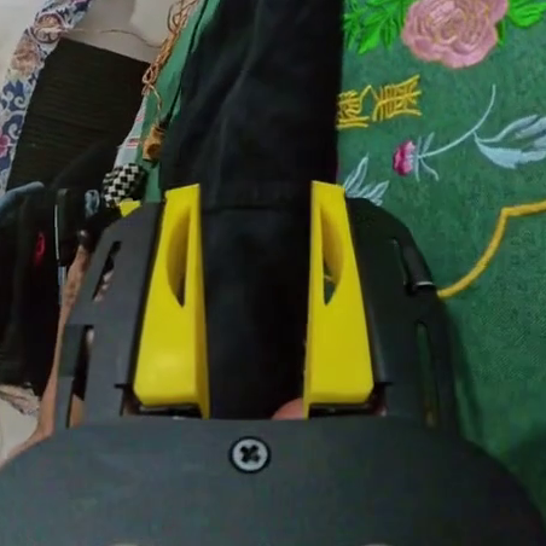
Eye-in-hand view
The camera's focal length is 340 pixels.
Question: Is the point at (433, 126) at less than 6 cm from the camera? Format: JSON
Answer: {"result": false}

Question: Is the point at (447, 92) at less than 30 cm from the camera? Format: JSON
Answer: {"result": true}

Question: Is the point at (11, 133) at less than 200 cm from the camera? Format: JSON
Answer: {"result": true}

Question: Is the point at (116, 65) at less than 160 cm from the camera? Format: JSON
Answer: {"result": true}

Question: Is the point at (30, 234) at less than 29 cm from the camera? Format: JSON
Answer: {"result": false}

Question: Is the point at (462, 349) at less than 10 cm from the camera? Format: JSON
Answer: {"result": false}

